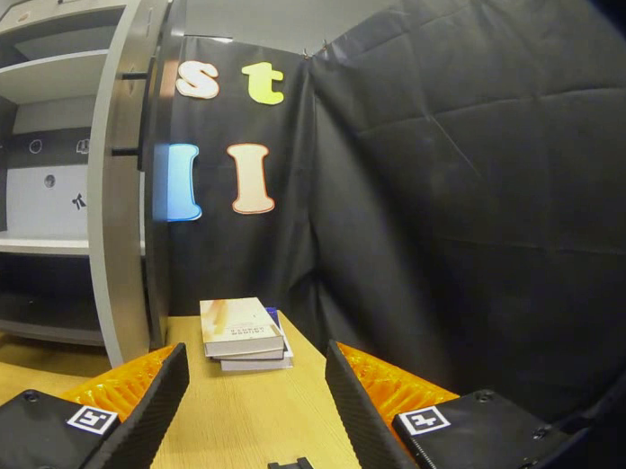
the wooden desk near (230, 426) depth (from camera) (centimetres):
40.2
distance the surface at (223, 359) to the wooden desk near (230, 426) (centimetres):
19.9
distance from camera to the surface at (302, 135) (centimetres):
116.3
